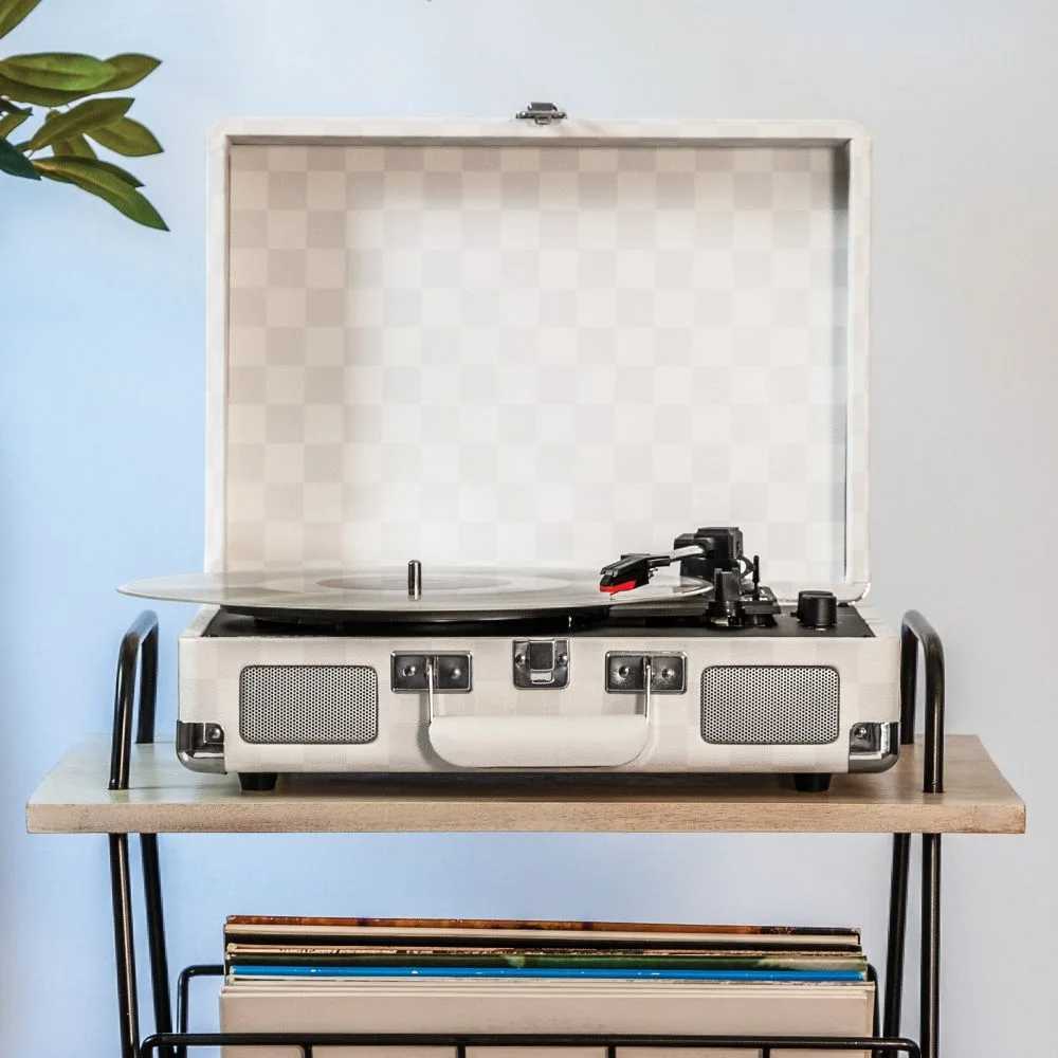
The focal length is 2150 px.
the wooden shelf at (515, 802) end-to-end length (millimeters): 471
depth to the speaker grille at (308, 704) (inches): 39.9
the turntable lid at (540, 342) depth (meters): 1.225
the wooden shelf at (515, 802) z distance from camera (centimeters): 102.6
